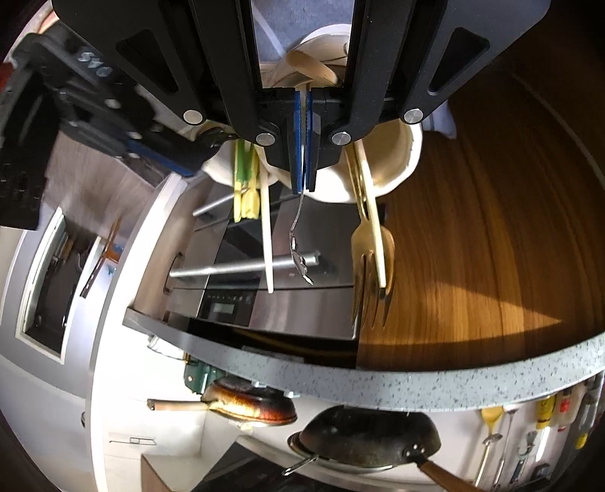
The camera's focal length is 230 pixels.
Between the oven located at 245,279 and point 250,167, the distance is 321 millimetres.
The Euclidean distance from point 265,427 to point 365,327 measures 936 millimetres.
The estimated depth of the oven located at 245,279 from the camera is 467 millimetres.
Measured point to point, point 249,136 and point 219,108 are 15 millimetres apart.
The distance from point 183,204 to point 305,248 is 863 millimetres.
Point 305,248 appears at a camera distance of 415 millimetres.
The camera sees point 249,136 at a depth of 76 millimetres.
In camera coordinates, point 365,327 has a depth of 282 millimetres.
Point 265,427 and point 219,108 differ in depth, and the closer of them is point 219,108.
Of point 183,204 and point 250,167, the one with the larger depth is point 183,204.
